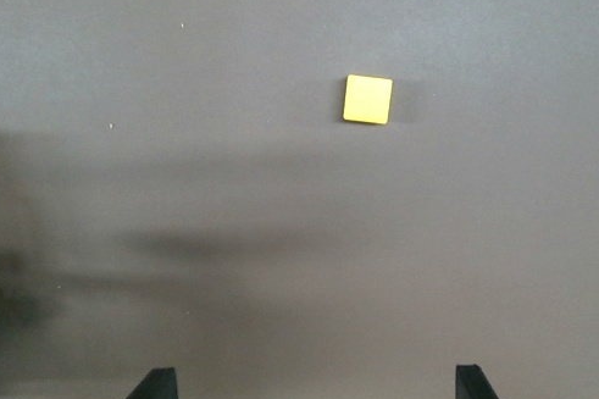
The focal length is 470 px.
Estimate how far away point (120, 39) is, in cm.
55.9
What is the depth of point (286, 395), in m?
0.677
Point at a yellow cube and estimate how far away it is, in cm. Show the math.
Pixel: (367, 95)
Edges: (365, 122), (370, 77)
Apparent size = √((370 − 365)² + (122 − 77)²) = 45 px
Real size ≈ 5.0 cm
Distance = focal length × real size / apparent size = 470 × 5.0 / 45 = 52.2 cm
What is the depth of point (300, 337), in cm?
65.4
